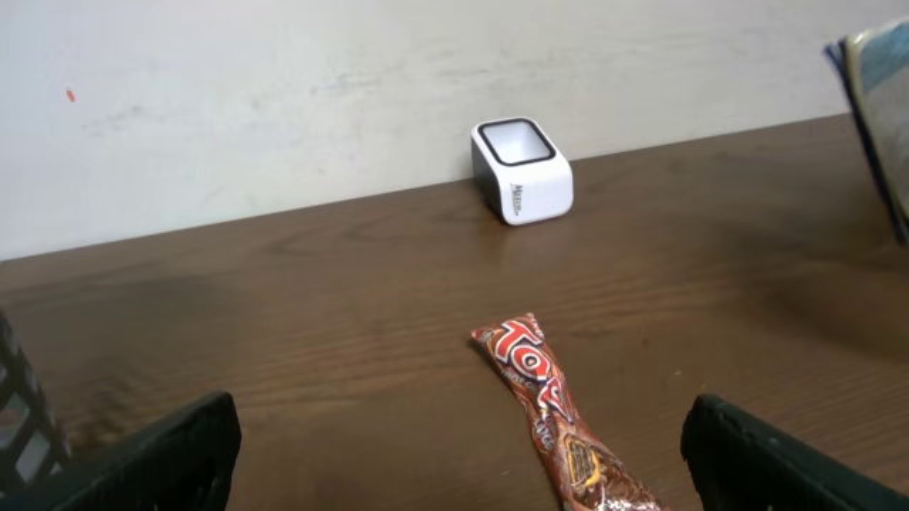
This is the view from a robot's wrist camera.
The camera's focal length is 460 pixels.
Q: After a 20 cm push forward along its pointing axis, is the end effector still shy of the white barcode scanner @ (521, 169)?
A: Yes.
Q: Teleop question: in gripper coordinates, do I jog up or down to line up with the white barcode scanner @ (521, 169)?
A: Down.
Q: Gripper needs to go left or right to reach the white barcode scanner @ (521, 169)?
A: right
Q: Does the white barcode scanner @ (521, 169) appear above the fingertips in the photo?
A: Yes.
